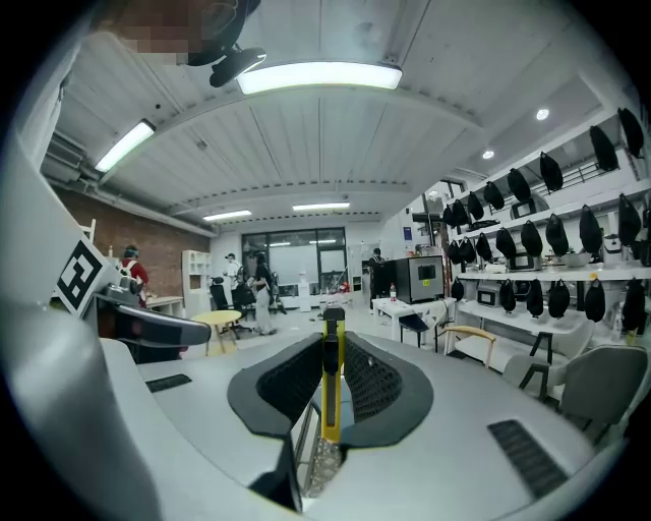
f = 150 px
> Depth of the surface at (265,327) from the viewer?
2.61 metres
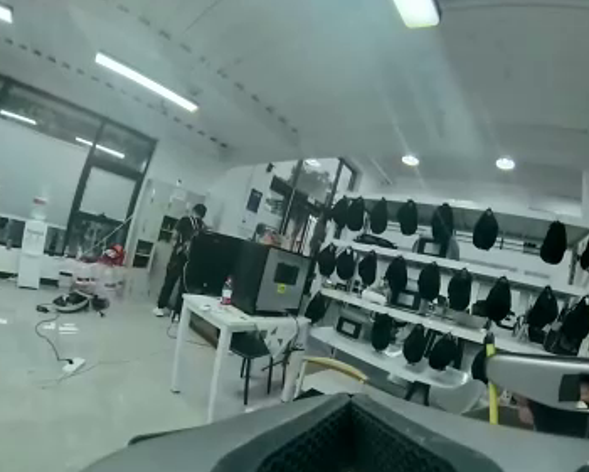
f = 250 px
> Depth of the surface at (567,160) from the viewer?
1.50 metres
